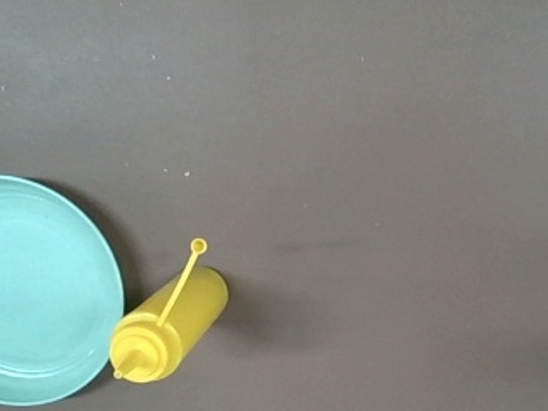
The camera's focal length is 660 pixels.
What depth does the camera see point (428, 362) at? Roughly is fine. 54 cm
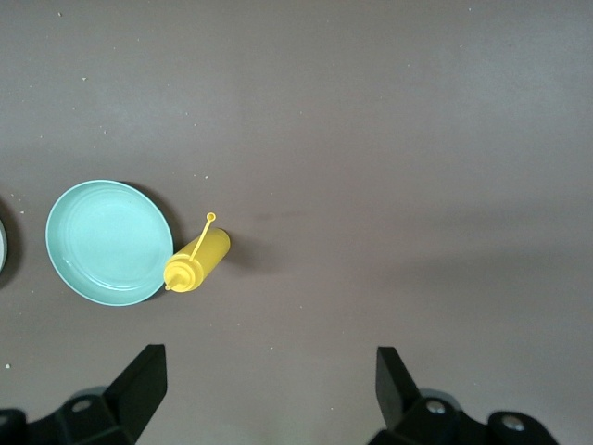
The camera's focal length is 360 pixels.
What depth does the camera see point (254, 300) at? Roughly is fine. 57 cm
